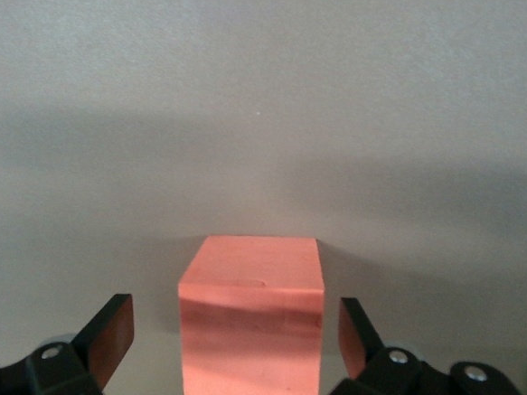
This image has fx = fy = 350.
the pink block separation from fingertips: 0.026 m
